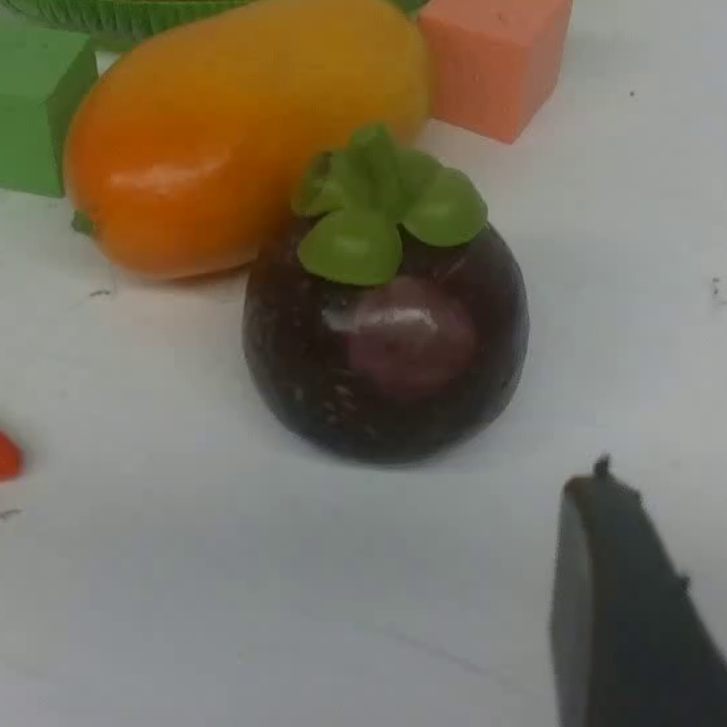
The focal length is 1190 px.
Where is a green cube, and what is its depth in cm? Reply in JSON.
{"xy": [17, 78], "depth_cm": 32.8}
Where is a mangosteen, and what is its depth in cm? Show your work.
Pixel: (387, 316)
Endpoints: (315, 445), (470, 180)
Apparent size = √((470 - 315)² + (445 - 180)²) = 307 px
Physical size ≈ 6.5 cm
Distance from the camera = focal length · physical size / apparent size = 1190 · 6.5 / 307 = 25.2 cm
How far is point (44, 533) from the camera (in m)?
0.262
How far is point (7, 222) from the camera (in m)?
0.337
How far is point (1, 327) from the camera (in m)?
0.307
